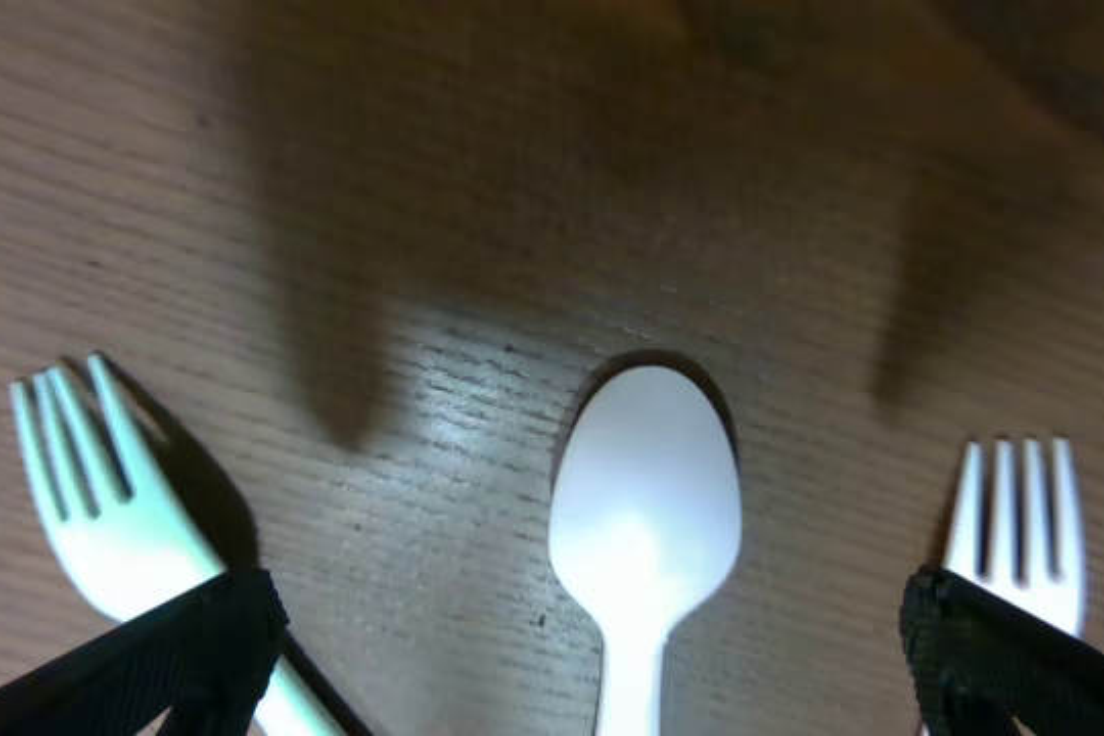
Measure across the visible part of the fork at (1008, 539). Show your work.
Actual span ≈ 2.3 cm
Opposite edges: (948, 541), (1081, 537)
Apparent span = sqrt((1081 - 948)^2 + (541 - 537)^2) = 133 px
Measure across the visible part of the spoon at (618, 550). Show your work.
Actual span ≈ 3.3 cm
Opposite edges: (550, 550), (737, 550)
Apparent span = 737 - 550 = 187 px
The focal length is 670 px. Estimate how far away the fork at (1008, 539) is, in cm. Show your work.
Distance from the camera = focal length * actual span / apparent span = 670 * 2.3 / 133 = 11.6 cm
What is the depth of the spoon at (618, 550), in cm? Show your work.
Distance from the camera = focal length * actual span / apparent span = 670 * 3.3 / 187 = 11.8 cm
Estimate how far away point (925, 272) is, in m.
0.10
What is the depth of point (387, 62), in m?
0.09
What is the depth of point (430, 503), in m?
0.12
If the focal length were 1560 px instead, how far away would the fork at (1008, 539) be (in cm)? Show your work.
Distance from the camera = focal length * actual span / apparent span = 1560 * 2.3 / 133 = 27.0 cm
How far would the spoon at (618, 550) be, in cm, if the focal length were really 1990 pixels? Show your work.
Distance from the camera = focal length * actual span / apparent span = 1990 * 3.3 / 187 = 35.1 cm
